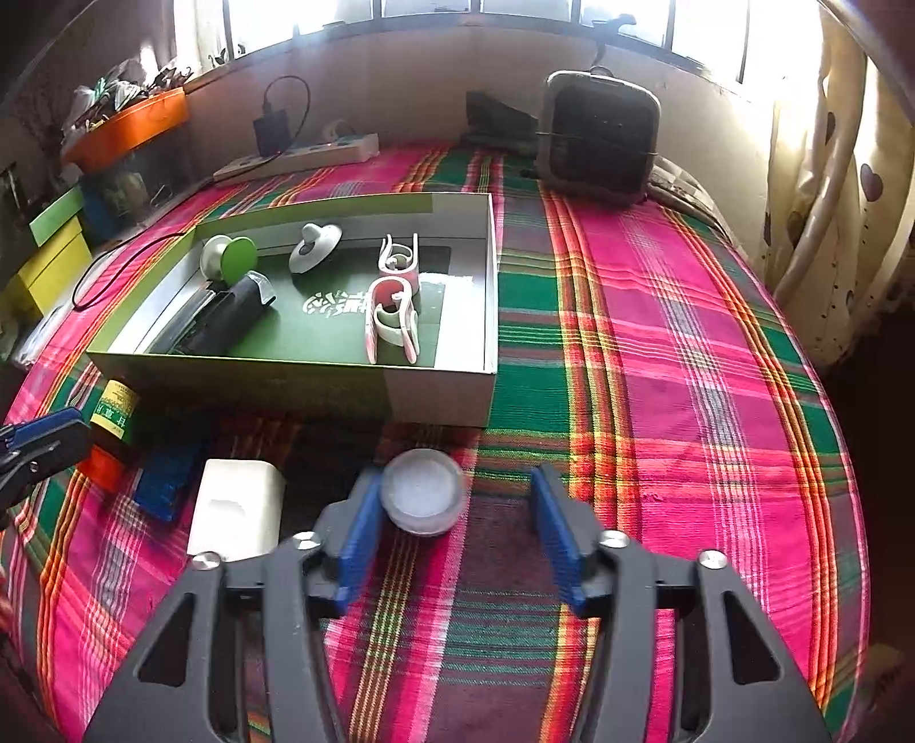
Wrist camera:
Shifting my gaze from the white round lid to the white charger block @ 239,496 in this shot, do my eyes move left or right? Left
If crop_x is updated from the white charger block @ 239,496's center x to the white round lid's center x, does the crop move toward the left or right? Right
